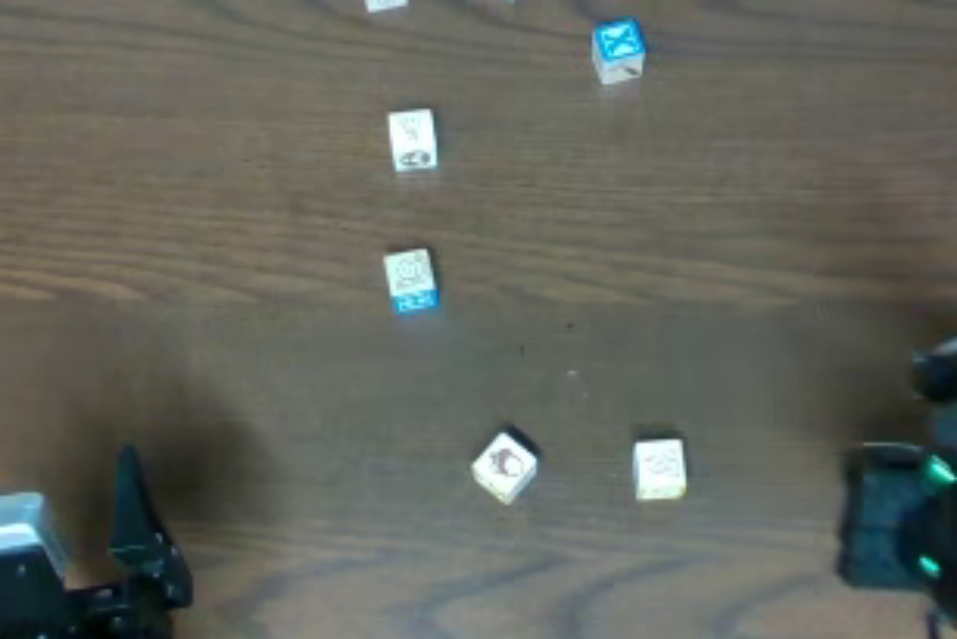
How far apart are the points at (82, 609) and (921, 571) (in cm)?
40.3
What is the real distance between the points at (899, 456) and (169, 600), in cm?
38.3
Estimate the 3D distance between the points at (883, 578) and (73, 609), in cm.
40.0
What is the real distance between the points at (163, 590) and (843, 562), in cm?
34.5
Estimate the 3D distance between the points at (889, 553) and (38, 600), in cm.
41.9
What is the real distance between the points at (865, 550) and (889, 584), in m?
0.025
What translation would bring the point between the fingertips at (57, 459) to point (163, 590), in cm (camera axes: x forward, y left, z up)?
-2.8, -6.3, -6.5
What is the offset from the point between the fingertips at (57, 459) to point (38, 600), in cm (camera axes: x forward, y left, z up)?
-7.0, -1.3, -6.4
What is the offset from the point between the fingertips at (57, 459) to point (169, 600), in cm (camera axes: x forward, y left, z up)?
-1.4, -6.3, -7.2
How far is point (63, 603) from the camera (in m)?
0.692
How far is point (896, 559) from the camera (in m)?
0.717
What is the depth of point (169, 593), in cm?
73.3
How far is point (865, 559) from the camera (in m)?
0.714
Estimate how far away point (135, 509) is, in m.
0.711
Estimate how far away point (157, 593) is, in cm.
73.1
